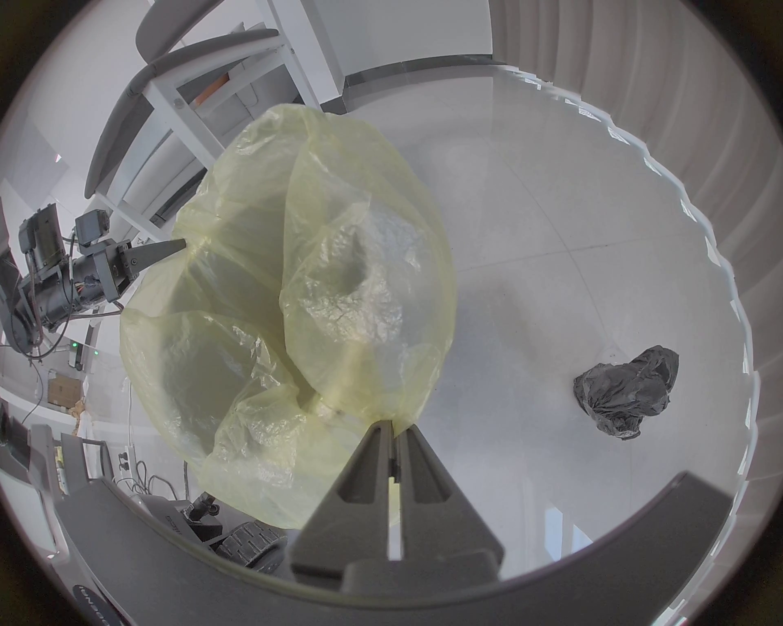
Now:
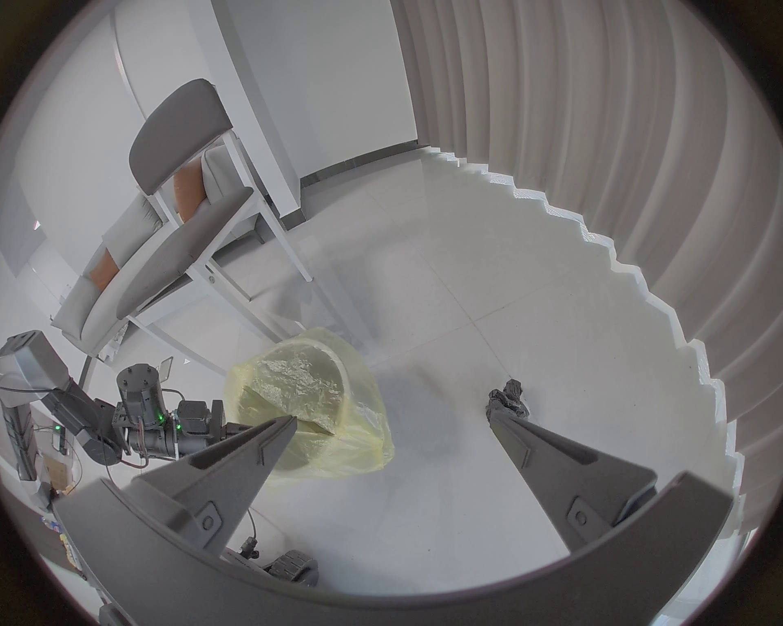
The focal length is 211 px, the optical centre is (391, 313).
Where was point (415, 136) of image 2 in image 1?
[489, 50]
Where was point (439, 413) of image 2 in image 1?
[506, 373]
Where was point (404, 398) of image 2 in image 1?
[456, 338]
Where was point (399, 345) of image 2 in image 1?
[459, 257]
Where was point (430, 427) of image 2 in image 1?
[489, 392]
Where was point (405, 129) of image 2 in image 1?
[479, 40]
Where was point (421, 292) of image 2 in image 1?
[497, 194]
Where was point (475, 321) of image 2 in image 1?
[572, 251]
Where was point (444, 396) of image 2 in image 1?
[518, 348]
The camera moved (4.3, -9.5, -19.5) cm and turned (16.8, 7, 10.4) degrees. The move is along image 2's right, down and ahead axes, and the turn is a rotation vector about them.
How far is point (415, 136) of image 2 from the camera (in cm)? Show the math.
In image 1: (489, 50)
Lens distortion: too large to triangulate
Depth by eye ≈ 156.5 cm
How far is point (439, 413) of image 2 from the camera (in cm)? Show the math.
In image 1: (506, 373)
Lens distortion: too large to triangulate
Depth by eye ≈ 46.2 cm
